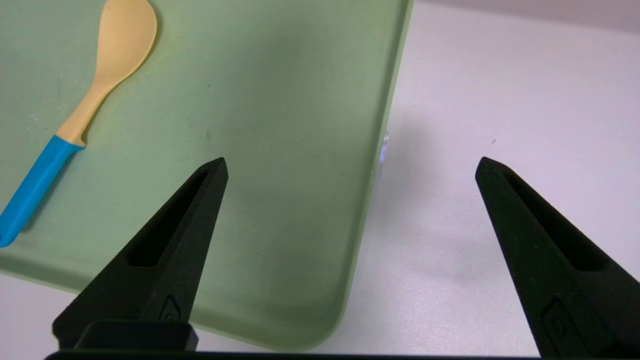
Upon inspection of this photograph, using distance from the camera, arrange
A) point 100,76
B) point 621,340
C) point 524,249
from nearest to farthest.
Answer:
1. point 621,340
2. point 524,249
3. point 100,76

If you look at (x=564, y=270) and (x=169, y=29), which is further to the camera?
(x=169, y=29)

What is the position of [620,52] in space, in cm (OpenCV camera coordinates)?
(17.7, -7.7, 19.2)

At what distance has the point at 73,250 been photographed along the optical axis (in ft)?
0.706

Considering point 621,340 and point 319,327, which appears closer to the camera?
point 621,340

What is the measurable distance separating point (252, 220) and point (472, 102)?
0.154 m

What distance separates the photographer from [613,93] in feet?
0.625

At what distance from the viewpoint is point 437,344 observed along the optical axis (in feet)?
0.631

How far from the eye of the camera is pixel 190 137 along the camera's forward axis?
0.692 feet

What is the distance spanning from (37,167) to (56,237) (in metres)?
0.049

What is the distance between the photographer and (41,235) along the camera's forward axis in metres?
0.217

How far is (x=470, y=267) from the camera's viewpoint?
193 mm

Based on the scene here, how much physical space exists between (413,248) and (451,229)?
1.00 inches

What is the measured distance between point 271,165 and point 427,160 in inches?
3.80

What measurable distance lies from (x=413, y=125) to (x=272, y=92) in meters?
0.091

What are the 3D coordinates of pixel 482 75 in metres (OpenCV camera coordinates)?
(0.098, -0.065, 0.197)

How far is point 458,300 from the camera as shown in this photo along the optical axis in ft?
0.632

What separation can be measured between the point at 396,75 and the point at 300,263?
0.130m

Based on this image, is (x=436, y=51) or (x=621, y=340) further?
(x=436, y=51)

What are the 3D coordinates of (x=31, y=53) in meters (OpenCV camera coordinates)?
(-0.203, -0.090, 0.224)

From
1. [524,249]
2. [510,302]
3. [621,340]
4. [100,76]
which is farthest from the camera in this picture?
[100,76]

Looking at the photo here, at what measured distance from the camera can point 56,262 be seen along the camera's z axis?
0.216 m

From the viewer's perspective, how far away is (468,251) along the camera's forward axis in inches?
7.61
